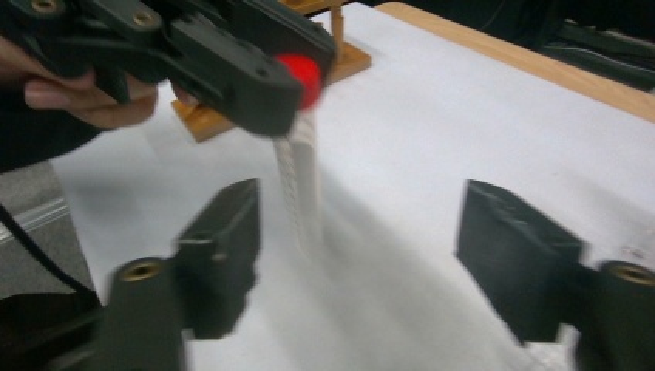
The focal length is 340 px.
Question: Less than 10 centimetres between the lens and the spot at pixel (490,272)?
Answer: yes

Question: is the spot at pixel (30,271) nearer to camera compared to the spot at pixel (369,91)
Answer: no

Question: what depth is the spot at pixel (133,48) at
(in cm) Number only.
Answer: 9.5

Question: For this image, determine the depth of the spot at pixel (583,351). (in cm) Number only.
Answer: 6.1

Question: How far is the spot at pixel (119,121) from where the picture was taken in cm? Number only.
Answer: 16.6

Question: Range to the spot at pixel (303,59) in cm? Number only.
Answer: 11.0

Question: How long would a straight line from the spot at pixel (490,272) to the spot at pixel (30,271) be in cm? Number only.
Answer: 128.2

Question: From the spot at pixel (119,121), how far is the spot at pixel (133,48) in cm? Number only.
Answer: 8.6

